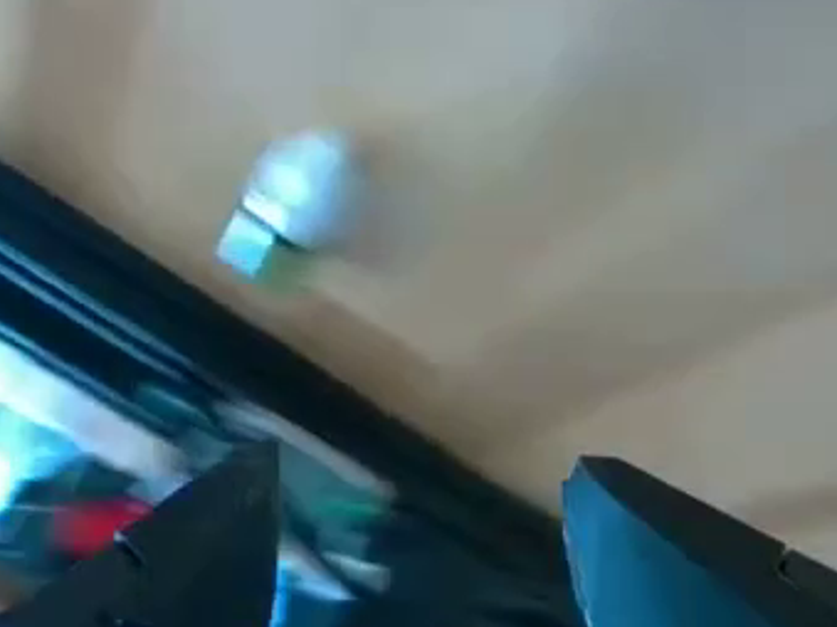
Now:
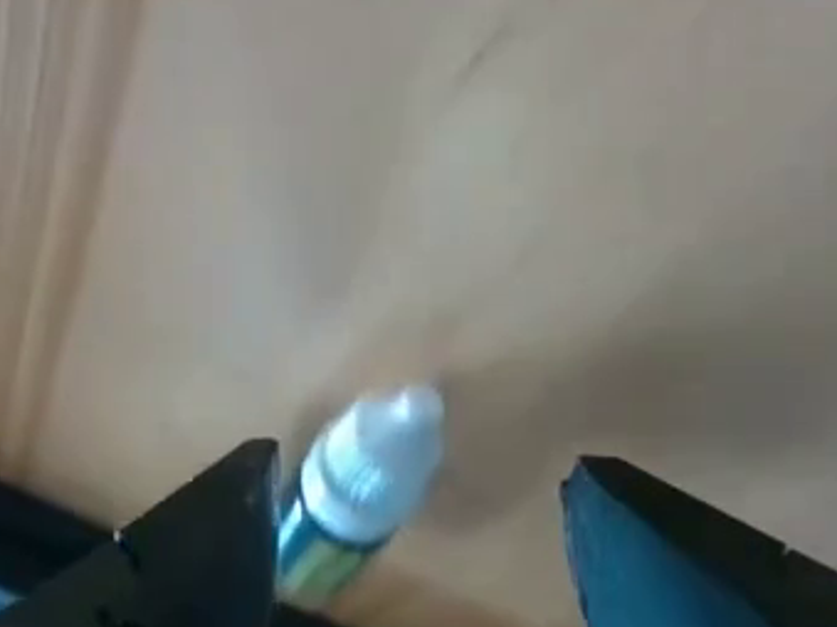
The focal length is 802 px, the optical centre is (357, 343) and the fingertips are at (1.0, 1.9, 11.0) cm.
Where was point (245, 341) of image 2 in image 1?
[238, 94]
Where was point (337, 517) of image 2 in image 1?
[282, 221]
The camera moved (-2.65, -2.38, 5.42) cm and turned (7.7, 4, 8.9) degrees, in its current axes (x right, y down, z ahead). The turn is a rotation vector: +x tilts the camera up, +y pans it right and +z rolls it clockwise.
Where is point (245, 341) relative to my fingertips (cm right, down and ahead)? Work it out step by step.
Same point in image 1: (238, 94)
Lens distortion: small
Corrected for the turn = (238, 94) rotated by (-7.7, -4, -8.9) degrees = (156, 230)
Disparity in y = 230 - 341 = -111 px
Pixels from centre = 230 - 343 = -113 px
Depth = (focal length * move down - pixels from centre * move ahead) / disparity = (802 * (-2.38) - (-113) * 5.42) / (-111) = (-1908.76 - (-612.46)) / (-111) = -1296.3 / (-111) = 11.7 cm
Right of the camera = (x - centre x) * depth / focal length = (245 - 357) * 11.7 / 802 = -1.6 cm
Down from the camera = (y - centre y) * depth / focal length = (341 - 343) * 11.7 / 802 = 0.0 cm
From the fingertips = (right, down, depth) - fingertips = (-1.6, 0.0, 11.7) - (1.0, 1.9, 11.0) = (-2.6, -1.9, 0.7) cm
Between the fingers? maybe
